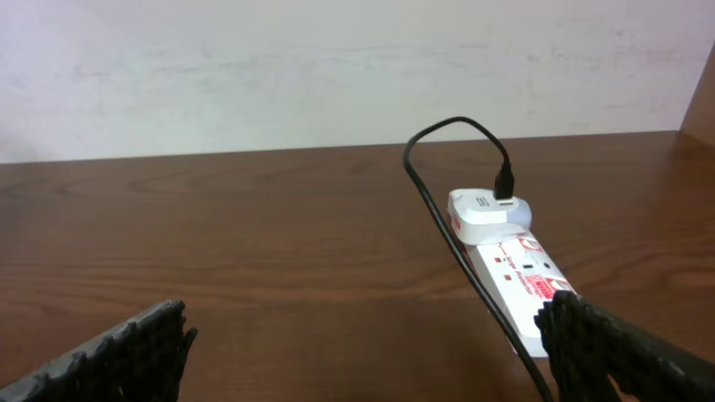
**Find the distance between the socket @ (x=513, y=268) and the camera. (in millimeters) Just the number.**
309

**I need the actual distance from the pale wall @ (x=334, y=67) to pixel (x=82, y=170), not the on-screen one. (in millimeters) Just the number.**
440

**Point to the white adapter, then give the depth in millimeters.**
(x=489, y=212), 330 mm

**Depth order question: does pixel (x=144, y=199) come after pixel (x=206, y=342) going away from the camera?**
yes

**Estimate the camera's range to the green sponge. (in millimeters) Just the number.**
green sponge not visible

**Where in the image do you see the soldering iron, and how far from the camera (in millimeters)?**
not found

